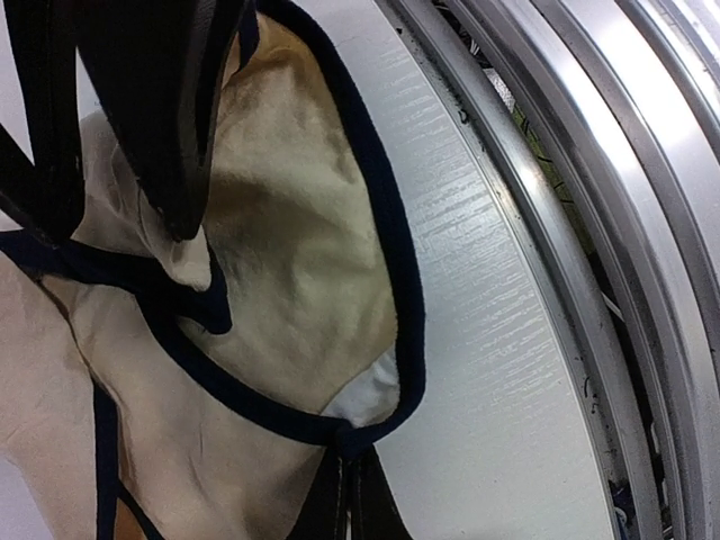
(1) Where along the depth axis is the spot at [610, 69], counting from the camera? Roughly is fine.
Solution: 8 centimetres
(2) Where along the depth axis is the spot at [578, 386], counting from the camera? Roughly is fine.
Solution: 9 centimetres
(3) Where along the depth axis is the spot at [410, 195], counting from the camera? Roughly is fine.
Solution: 10 centimetres
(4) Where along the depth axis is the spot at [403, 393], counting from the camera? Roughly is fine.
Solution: 9 centimetres
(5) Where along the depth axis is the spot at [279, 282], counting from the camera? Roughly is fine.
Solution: 10 centimetres
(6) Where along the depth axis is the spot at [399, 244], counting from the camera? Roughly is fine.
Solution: 9 centimetres
